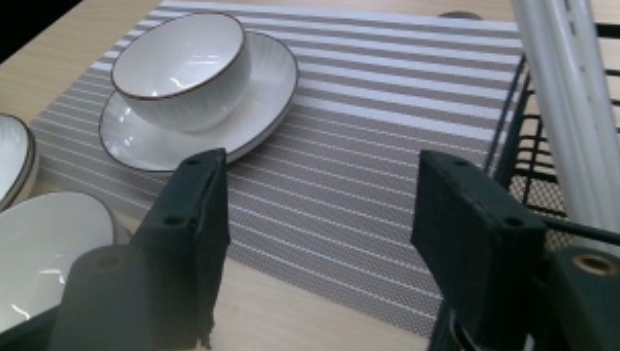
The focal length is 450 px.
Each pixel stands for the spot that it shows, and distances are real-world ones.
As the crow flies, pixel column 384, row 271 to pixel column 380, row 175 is 0.076m.
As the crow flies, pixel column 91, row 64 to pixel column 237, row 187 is 0.302m.
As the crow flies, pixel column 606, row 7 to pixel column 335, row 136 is 0.270m.
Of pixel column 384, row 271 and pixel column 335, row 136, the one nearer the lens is pixel column 384, row 271.
